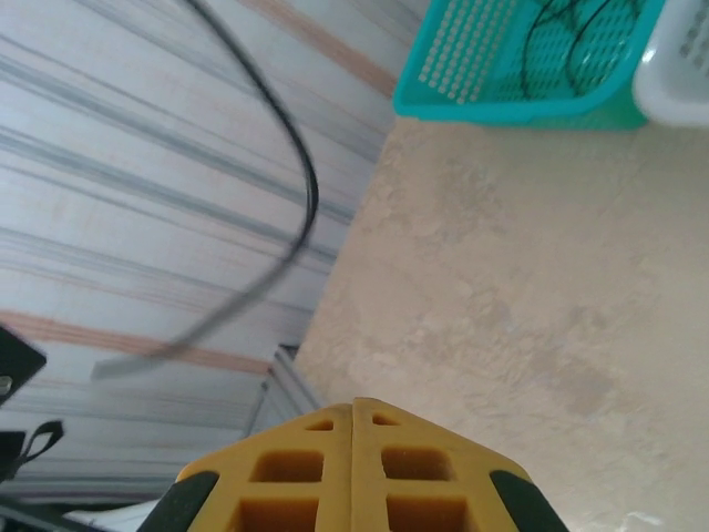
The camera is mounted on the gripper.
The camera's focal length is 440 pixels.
> If I wanted my jaws lined up with the white basket near (670, 83), how far would I slide sideways?
right: 0.188 m
> How far must the jaws travel forward to reach the level of the white basket near (670, 83)?
0.214 m
> In the gripper frame, how far must I translate up or down so I'm aligned with the white basket near (670, 83)?
up: 0.052 m
